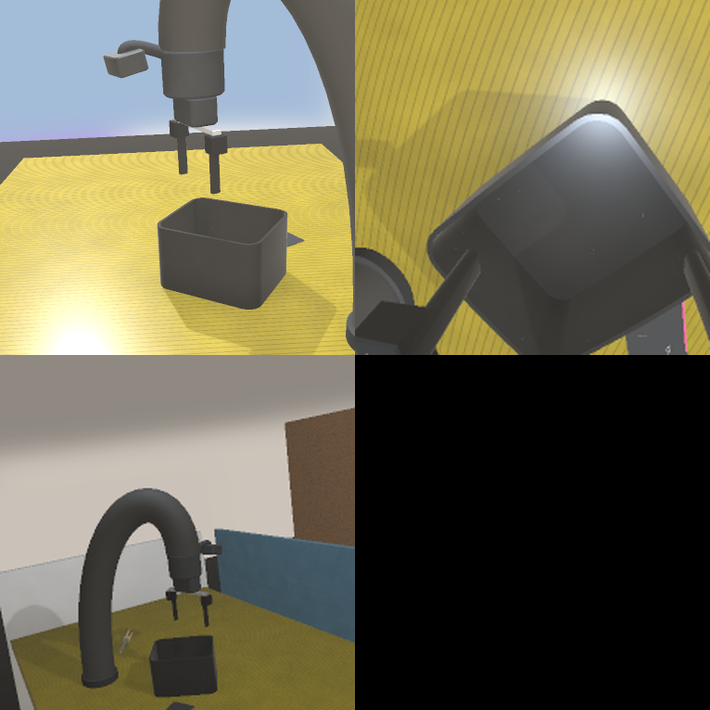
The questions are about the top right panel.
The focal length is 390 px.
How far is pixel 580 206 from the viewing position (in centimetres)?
29.0

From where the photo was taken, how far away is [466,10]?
0.887 ft

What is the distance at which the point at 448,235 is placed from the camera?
0.255m

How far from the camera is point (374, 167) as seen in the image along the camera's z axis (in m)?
0.322

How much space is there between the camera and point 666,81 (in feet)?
0.838

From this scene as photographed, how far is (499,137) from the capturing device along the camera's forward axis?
0.956ft
